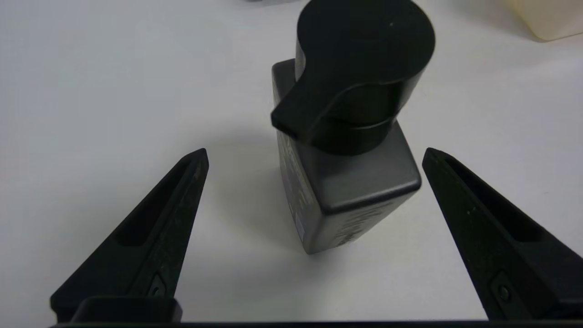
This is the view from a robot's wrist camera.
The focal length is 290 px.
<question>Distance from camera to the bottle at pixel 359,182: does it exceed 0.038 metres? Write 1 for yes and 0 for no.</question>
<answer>1</answer>
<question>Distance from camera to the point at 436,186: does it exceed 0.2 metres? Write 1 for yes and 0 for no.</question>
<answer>0</answer>
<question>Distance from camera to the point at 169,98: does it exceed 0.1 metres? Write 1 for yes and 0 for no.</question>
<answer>1</answer>
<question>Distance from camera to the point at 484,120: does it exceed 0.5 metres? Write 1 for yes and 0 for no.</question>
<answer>0</answer>
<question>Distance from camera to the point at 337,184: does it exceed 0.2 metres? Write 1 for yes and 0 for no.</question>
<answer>0</answer>
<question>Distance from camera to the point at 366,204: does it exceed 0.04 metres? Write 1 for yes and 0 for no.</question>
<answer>1</answer>
